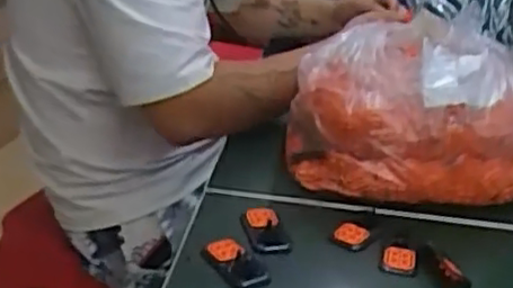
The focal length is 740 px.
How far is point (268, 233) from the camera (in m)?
0.735
